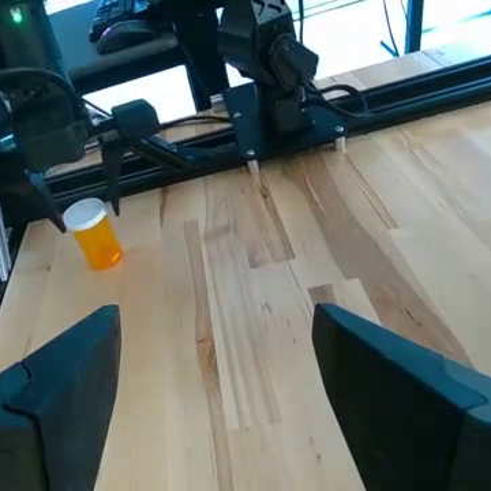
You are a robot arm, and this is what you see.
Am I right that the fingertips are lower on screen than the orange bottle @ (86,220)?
yep
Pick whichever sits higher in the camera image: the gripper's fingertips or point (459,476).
the gripper's fingertips
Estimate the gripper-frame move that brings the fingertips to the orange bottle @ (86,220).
10.5 cm to the left, 7.4 cm down, 32.2 cm forward
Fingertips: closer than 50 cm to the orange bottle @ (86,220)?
yep
